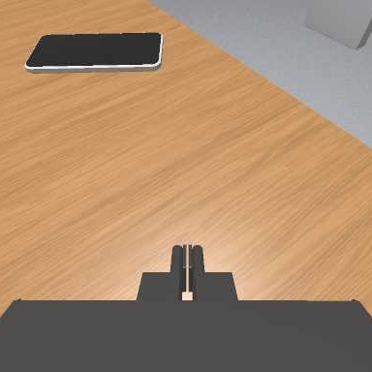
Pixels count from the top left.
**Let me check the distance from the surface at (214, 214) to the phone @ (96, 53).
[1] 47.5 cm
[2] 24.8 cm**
[2] 24.8 cm

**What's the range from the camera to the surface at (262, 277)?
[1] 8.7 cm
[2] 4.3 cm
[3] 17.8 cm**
[3] 17.8 cm

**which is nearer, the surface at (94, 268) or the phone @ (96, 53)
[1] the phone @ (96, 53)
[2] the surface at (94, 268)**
[2] the surface at (94, 268)

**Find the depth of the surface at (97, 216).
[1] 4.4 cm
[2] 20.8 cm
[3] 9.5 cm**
[2] 20.8 cm

